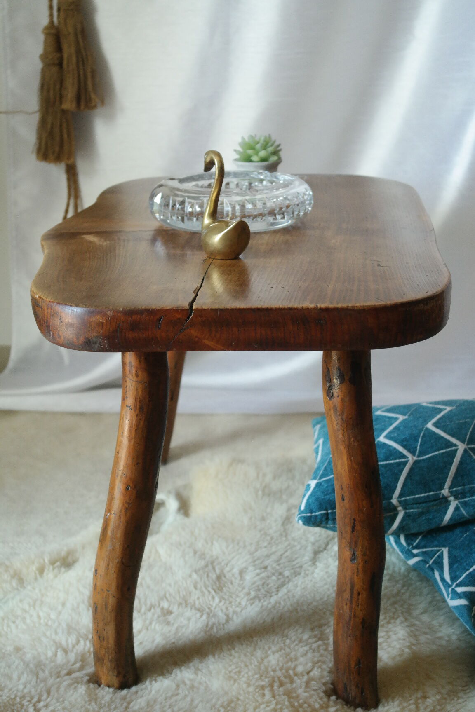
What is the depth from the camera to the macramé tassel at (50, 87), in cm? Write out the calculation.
Edge pixels: (53, 22), (52, 163)
Real span across the view: about 21.6 cm
Span in the image = sqrt((53 - 52)^2 + (163 - 22)^2) = 141 px
Focal length: about 1150 px
Distance from the camera = focal length * real span / span in the image = 1150 * 21.6 / 141 = 176.2 cm
